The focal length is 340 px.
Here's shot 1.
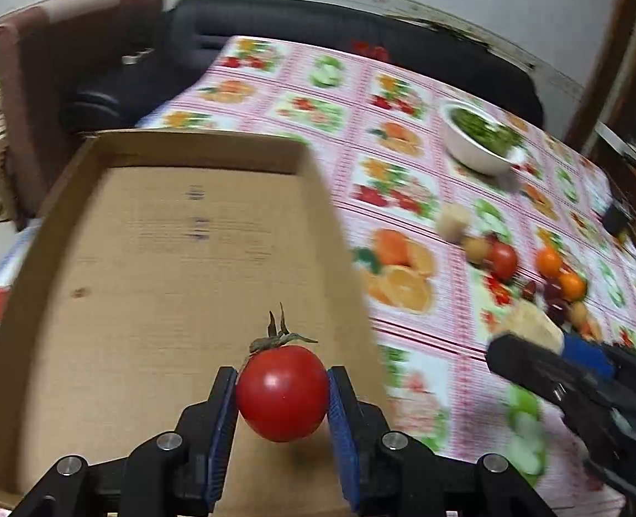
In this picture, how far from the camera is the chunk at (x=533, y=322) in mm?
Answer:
Relative to the camera, the chunk at (x=533, y=322) sits at a depth of 131 mm.
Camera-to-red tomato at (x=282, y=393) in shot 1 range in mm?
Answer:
From where the picture was taken, the red tomato at (x=282, y=393) in shot 1 is about 100 mm away.
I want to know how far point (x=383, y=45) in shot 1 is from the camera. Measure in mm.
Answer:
Measured from the camera, point (x=383, y=45) in shot 1 is 1231 mm away.
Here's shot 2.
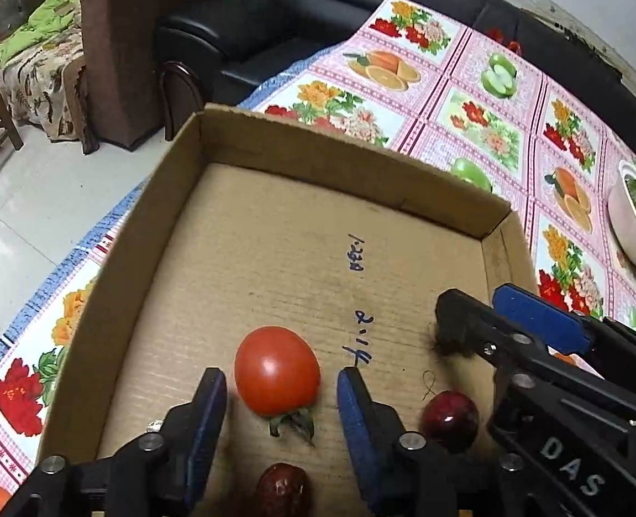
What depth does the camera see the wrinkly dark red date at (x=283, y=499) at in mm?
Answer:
The range from the camera to the wrinkly dark red date at (x=283, y=499) is 98 mm.
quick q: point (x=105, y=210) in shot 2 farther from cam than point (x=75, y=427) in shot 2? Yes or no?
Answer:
Yes
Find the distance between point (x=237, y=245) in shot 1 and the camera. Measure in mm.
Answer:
The scene depth at point (x=237, y=245) in shot 1 is 244 mm.
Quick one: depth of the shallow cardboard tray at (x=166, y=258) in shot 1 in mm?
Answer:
The camera is separated from the shallow cardboard tray at (x=166, y=258) in shot 1 by 219 mm.
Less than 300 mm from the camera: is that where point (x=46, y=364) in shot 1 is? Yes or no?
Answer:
Yes
